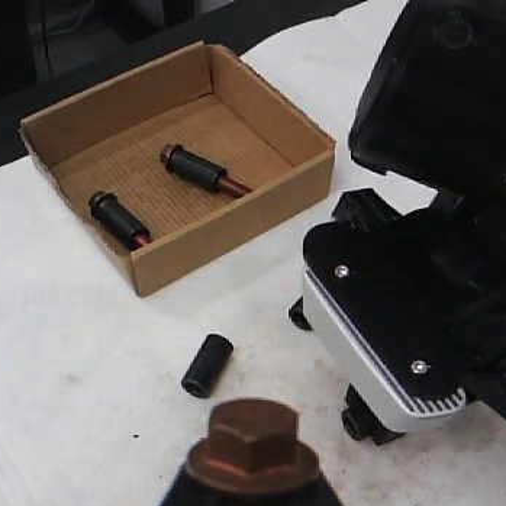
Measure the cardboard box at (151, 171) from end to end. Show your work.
Physical size ≈ 16.3 cm
Edges: (76, 212), (286, 98)
Size in the image = √((286 − 76)² + (212 − 98)²) = 239 px
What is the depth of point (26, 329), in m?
0.433
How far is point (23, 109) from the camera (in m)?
0.558
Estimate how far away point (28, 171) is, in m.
0.515
